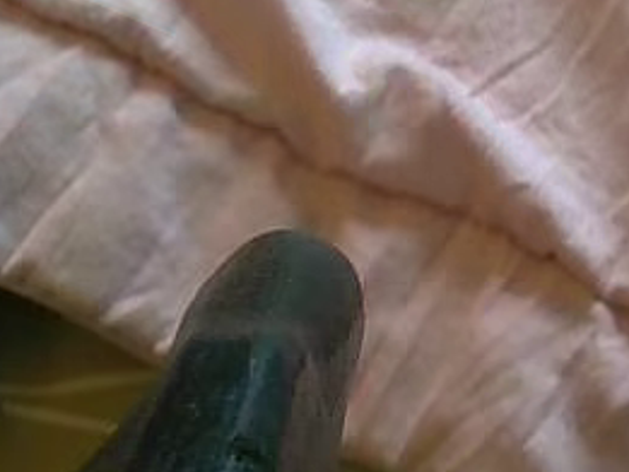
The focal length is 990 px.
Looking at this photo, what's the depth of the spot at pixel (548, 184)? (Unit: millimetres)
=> About 201mm from the camera.
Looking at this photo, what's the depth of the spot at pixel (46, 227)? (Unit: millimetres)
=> About 197mm from the camera.
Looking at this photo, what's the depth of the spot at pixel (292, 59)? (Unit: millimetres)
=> About 212mm from the camera.
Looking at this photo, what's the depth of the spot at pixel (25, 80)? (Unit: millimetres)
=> About 203mm from the camera.
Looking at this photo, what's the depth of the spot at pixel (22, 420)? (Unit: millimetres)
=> About 225mm from the camera.
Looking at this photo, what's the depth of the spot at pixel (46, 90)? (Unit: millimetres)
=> About 204mm from the camera.
